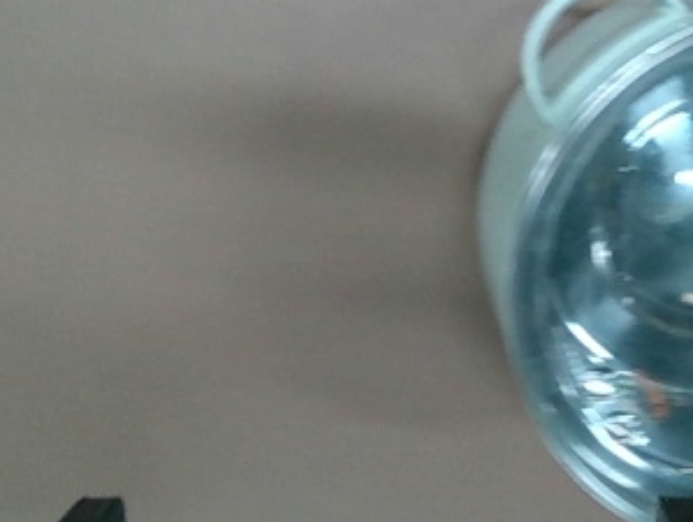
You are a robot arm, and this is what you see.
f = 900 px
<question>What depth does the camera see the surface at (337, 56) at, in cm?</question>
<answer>about 47.3 cm</answer>
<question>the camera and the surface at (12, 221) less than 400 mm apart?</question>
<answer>nope</answer>
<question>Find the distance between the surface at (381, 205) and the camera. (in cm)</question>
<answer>about 49.8 cm</answer>
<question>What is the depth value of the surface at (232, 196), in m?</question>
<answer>about 0.502 m</answer>
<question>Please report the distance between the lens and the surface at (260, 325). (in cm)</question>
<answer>about 52.6 cm</answer>
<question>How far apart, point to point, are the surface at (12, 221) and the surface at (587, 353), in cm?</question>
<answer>about 31.9 cm</answer>
